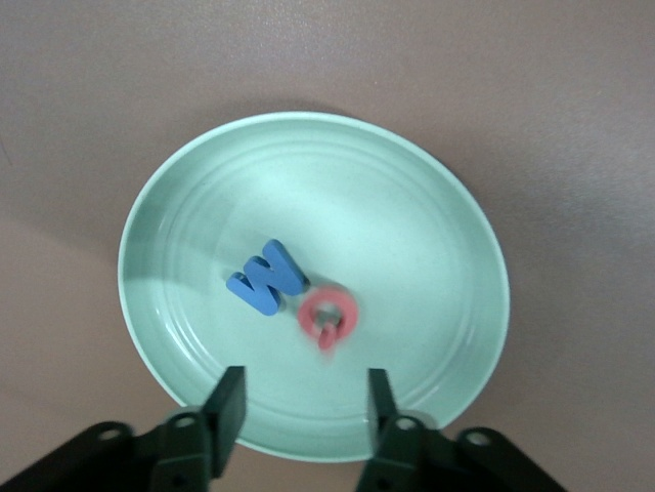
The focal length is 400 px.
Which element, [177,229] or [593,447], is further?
[593,447]

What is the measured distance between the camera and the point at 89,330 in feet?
0.84

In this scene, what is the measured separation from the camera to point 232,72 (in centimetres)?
18.9

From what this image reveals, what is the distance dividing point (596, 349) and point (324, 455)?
169mm

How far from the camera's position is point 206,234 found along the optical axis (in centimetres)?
21.6

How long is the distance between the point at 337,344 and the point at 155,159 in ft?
0.47

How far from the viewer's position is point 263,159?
195mm

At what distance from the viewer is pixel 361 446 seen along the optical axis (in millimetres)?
235

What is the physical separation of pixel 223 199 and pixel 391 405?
0.13 meters

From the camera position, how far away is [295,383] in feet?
0.81

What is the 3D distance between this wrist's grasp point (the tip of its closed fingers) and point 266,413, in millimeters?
99

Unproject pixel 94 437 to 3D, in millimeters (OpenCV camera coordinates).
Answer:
(-63, 50, 105)

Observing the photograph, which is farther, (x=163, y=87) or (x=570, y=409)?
(x=570, y=409)

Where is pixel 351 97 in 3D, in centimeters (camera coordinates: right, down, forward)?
(1.0, -7.2, 18.8)

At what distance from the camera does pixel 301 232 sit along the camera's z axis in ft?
0.69

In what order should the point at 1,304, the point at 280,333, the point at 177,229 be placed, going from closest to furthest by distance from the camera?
the point at 177,229 < the point at 280,333 < the point at 1,304

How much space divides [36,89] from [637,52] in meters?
0.28

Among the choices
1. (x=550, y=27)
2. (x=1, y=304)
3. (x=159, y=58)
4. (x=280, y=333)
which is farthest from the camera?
(x=1, y=304)

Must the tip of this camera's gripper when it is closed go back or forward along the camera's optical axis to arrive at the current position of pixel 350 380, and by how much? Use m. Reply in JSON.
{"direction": "forward", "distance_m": 0.077}

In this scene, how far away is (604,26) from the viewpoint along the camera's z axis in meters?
0.17

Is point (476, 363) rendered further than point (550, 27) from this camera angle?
Yes

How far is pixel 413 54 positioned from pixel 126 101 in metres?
0.14

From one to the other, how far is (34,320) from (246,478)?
0.606 ft

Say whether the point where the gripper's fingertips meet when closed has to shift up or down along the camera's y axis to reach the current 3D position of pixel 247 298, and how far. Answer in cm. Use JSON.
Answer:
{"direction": "up", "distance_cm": 3.5}

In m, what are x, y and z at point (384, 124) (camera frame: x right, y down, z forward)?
(0.026, -0.061, 0.191)

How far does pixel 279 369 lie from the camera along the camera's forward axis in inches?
9.66

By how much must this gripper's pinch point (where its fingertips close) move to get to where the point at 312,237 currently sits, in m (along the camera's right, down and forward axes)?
(0.001, -0.069, 0.048)
